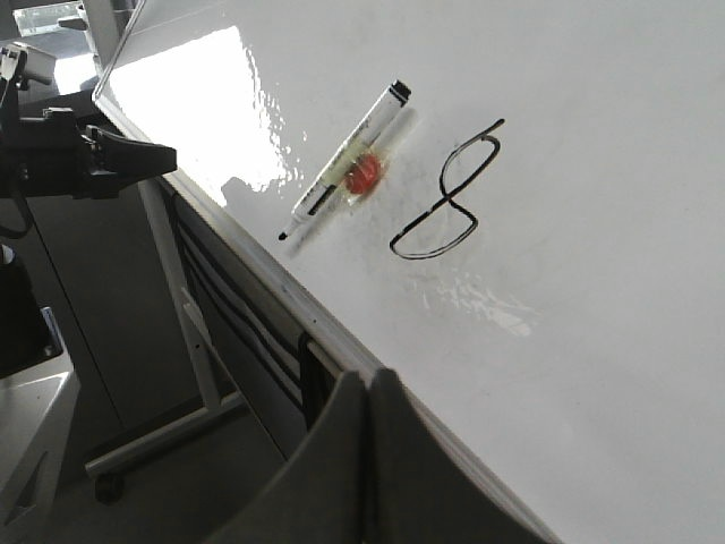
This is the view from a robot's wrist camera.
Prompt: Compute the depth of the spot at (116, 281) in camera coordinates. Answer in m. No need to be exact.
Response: 1.11m

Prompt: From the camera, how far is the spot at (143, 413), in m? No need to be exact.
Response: 1.32m

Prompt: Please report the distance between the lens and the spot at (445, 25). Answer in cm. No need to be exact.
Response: 37cm

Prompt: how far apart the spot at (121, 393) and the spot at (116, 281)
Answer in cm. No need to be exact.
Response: 30cm

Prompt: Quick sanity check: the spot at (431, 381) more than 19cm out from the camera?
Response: yes

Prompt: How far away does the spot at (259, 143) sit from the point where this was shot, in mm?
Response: 501mm

